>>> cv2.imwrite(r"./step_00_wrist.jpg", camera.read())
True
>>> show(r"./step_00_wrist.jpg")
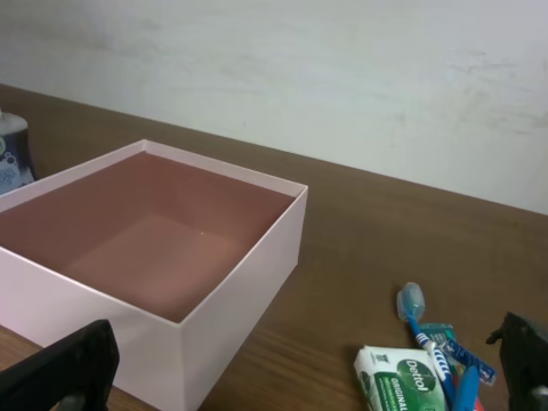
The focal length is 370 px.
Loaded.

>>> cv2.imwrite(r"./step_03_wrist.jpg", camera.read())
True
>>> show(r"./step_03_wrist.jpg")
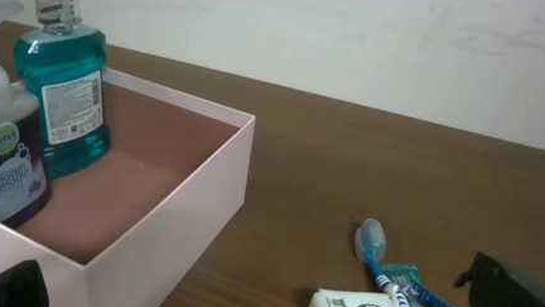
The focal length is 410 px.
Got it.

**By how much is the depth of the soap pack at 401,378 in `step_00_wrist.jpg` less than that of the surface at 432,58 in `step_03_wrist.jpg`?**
323 mm

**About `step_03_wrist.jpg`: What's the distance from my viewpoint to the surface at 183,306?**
281 mm

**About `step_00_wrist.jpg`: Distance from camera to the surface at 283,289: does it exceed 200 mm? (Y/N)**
Y

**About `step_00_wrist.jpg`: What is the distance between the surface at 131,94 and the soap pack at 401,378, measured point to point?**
697 mm

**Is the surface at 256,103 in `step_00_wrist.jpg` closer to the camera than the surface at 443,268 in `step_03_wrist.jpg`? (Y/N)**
N

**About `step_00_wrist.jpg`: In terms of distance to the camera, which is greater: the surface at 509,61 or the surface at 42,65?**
the surface at 42,65

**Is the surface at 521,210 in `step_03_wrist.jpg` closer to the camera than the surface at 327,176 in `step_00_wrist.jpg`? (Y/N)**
Y

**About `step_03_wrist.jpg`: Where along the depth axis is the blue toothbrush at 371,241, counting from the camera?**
340 mm

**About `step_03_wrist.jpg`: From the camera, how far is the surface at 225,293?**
295 mm

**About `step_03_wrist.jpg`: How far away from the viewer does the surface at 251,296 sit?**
298 mm

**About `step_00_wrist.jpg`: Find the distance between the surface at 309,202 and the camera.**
508 mm

